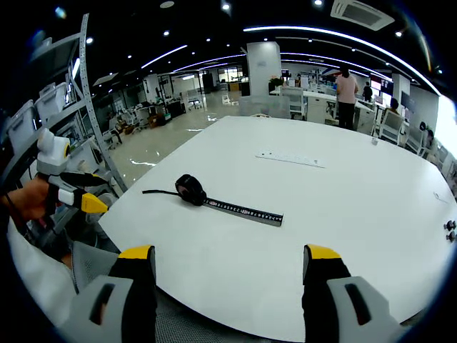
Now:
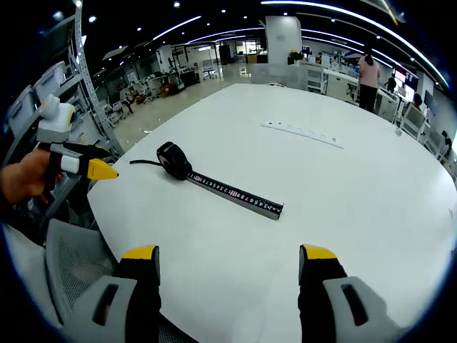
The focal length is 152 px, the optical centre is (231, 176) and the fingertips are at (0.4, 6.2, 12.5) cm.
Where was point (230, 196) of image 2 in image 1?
[242, 214]
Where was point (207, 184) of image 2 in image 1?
[221, 207]
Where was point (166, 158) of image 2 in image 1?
[186, 188]
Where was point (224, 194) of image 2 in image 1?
[237, 212]
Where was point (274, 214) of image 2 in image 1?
[277, 222]
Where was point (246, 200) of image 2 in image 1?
[255, 215]
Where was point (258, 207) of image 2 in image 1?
[265, 219]
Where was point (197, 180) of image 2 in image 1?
[212, 204]
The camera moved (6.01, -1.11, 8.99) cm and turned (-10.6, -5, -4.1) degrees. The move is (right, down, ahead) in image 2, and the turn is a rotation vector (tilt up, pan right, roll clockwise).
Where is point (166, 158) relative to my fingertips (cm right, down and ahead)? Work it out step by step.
Match in image 1: (186, 188)
Lens distortion: too large to triangulate
Depth ≈ 32.3 cm
Right of the camera ≈ -14.7 cm
Down from the camera ≈ -4.0 cm
Offset = (right, down, depth) - fingertips = (-14.7, -4.0, 32.3) - (0.4, 6.2, 12.5) = (-15.1, -10.2, 19.8) cm
Would the fingertips close on that exact spot? no
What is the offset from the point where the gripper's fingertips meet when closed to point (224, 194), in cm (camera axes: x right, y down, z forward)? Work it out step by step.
Match in image 1: (237, 212)
Lens distortion: small
Without the rotation = (237, 212) rotated by (10.6, 5, 4.1) degrees = (249, 184)
Shift in x = 249 - 224 = 25 px
Pixels from centre = 249 - 231 = 18 px
Depth = (focal length * move right - pixels from centre * move ahead) / shift = (152 * 6.01 - 18 * 8.99) / 25 = (913.52 - 161.82) / 25 = 751.7 / 25 = 30.1 cm
Right of the camera = (x - centre x) * depth / focal length = (224 - 231) * 30.1 / 152 = -1.4 cm
Down from the camera = (y - centre y) * depth / focal length = (194 - 176) * 30.1 / 152 = 3.6 cm
Offset = (right, down, depth) - fingertips = (-1.4, 3.6, 30.1) - (0.4, 6.2, 12.5) = (-1.8, -2.6, 17.6) cm
Would the fingertips close on that exact spot? no
